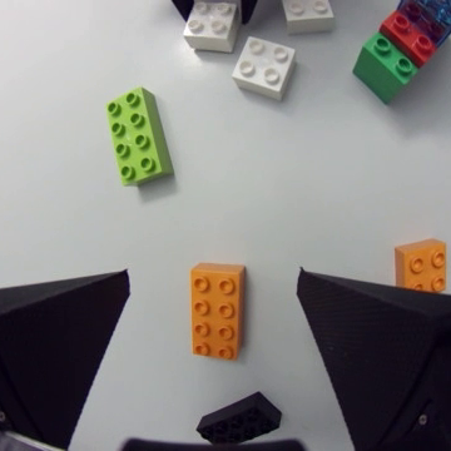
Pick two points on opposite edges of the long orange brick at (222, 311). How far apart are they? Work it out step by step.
True size: about 3.2 cm
Edges: (190, 310), (242, 312)
Apparent size = sqrt((242 - 190)^2 + (312 - 310)^2) = 52 px
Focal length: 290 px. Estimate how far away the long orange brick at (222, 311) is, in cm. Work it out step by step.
Depth = focal length * true size / apparent size = 290 * 3.2 / 52 = 17.8 cm
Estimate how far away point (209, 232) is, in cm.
18.9
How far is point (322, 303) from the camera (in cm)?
9.3
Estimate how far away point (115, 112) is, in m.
0.182
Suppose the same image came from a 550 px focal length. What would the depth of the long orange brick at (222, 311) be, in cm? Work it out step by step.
Depth = focal length * true size / apparent size = 550 * 3.2 / 52 = 33.8 cm
